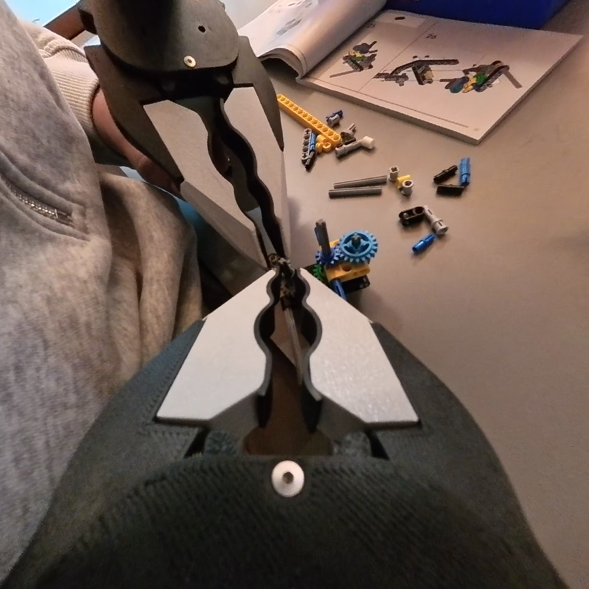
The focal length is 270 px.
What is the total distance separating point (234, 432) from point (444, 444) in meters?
0.049

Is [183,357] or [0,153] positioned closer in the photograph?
[183,357]

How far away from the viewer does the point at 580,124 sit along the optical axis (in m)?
0.184

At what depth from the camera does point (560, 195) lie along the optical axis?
0.551 ft

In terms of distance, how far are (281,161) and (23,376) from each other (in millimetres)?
153

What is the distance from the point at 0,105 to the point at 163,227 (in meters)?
0.081

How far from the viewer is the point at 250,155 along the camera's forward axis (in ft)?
0.500

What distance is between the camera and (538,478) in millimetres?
119

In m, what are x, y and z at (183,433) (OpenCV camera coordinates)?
(-0.026, 0.032, 0.061)

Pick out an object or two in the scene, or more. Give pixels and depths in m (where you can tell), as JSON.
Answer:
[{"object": "open instruction booklet", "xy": [419, 71], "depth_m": 0.240}, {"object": "grey axle", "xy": [295, 337]}]

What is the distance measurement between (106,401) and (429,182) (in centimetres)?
23.6

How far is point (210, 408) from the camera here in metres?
0.066

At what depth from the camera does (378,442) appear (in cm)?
6.1

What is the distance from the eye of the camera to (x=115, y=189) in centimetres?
16.8

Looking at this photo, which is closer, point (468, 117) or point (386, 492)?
point (386, 492)

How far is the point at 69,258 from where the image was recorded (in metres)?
0.117

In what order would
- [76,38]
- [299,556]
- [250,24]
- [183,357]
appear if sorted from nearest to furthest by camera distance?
[299,556]
[183,357]
[250,24]
[76,38]

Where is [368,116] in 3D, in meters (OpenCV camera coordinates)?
(0.065, -0.158, 0.239)
